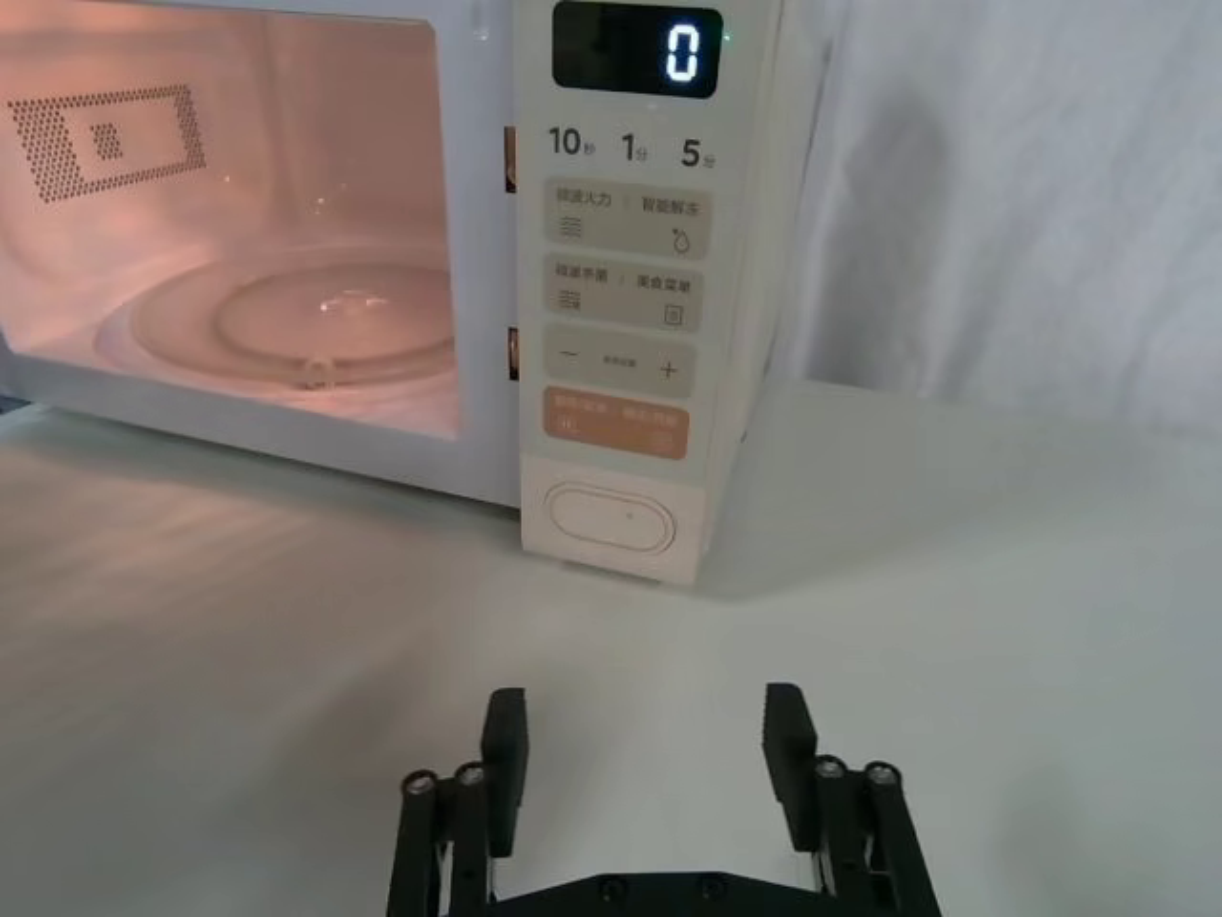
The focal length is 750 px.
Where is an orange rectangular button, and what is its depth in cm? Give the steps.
Position in the image: (615, 423)
Edges: (545, 411), (689, 435)
Span in the image = sqrt((689 - 545)^2 + (435 - 411)^2) = 146 px
Physical span ≈ 5.8 cm
Depth = focal length * physical span / span in the image = 750 * 5.8 / 146 = 29.8 cm
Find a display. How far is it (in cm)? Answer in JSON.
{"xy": [638, 46], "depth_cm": 22.5}
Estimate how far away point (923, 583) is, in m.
0.36
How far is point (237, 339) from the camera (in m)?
0.44
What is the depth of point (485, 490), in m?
0.36
